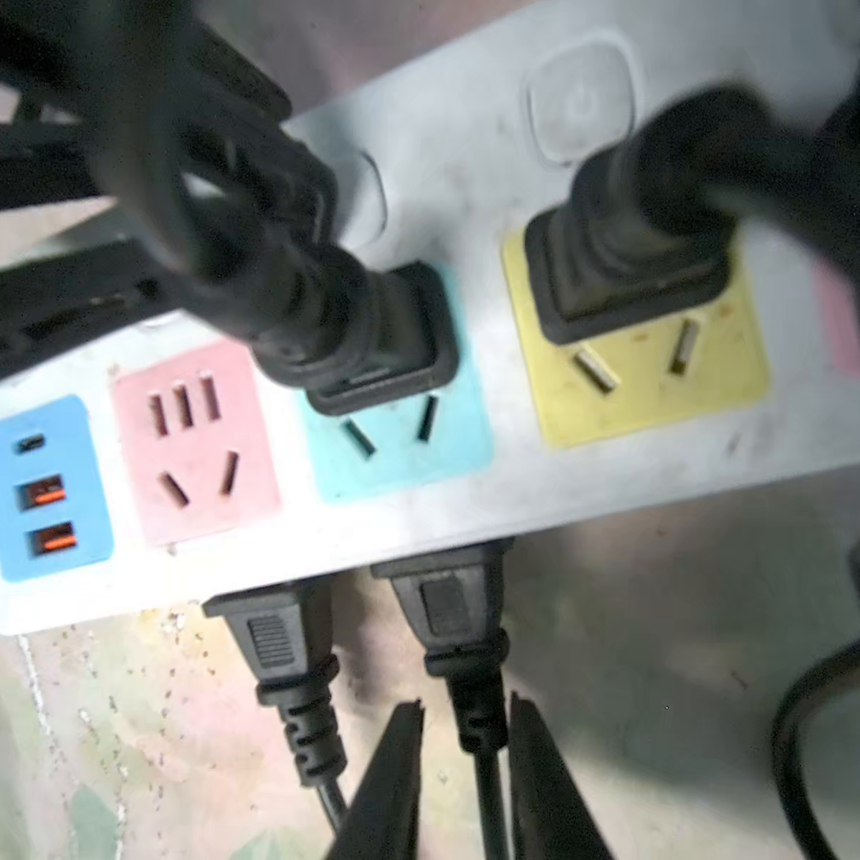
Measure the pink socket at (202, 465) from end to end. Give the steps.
Actual size ~ 3.4 cm
Edges: (175, 356), (219, 531)
Size in the image = sqrt((219 - 175)**2 + (531 - 356)**2) = 180 px
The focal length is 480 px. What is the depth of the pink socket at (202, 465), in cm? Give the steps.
Distance from the camera = focal length * actual size / size in the image = 480 * 3.4 / 180 = 9.1 cm
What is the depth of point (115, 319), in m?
0.071
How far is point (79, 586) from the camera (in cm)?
10.8
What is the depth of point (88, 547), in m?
0.106
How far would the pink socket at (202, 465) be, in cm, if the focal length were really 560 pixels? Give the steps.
Distance from the camera = focal length * actual size / size in the image = 560 * 3.4 / 180 = 10.6 cm
